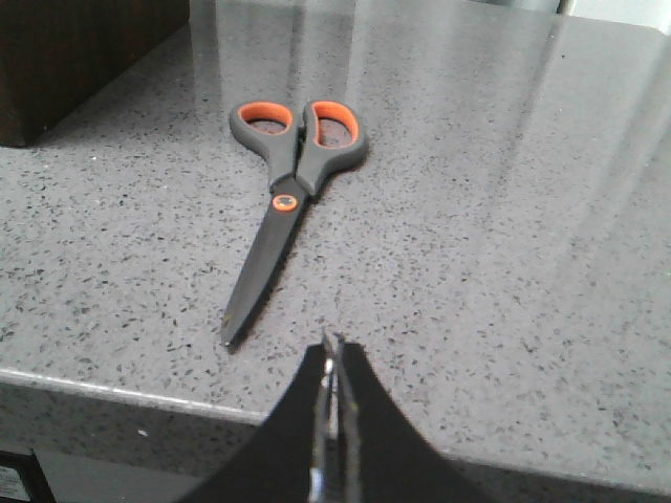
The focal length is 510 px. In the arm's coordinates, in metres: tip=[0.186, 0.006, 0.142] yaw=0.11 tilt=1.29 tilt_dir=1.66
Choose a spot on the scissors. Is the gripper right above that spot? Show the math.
Scissors: at (287, 189)
Going straight down, the gripper lands at: (336, 457)
Gap right in the picture ≈ -0.020 m
Gap up in the picture ≈ 0.118 m
Picture right, in the arm's axes = (cos(yaw), sin(yaw)) = (cos(0.11), sin(0.11)) = (0.994, 0.110)
Picture up, in the arm's axes = (-sin(yaw), cos(yaw)) = (-0.110, 0.994)
Move = gap right × picture right + gap up × picture up = -0.020 × (0.994, 0.110) + 0.118 × (-0.110, 0.994) = (-0.033, 0.115) m
Target = tip + move = (0.186, 0.006) + (-0.033, 0.115) = (0.153, 0.121) m
Length of the move = √((-0.033)² + 0.115²) = 0.120 m
Lined up (within 0.02 m)? 0.120 ≥ 0.02, so no
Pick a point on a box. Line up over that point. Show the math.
Box: at (73, 52)
Going straight down, the gripper lands at: (336, 457)
Gap right in the picture ≈ -0.131 m
Gap up in the picture ≈ 0.196 m
Picture right, in the arm's axes = (cos(yaw), sin(yaw)) = (cos(0.11), sin(0.11)) = (0.994, 0.110)
Picture up, in the arm's axes = (-sin(yaw), cos(yaw)) = (-0.110, 0.994)
Move = gap right × picture right + gap up × picture up = -0.131 × (0.994, 0.110) + 0.196 × (-0.110, 0.994) = (-0.152, 0.180) m
Target = tip + move = (0.186, 0.006) + (-0.152, 0.180) = (0.034, 0.186) m
Length of the move = √((-0.152)² + 0.180²) = 0.236 m
Lined up before moving (within 0.02 m)? 0.236 ≥ 0.02, so no
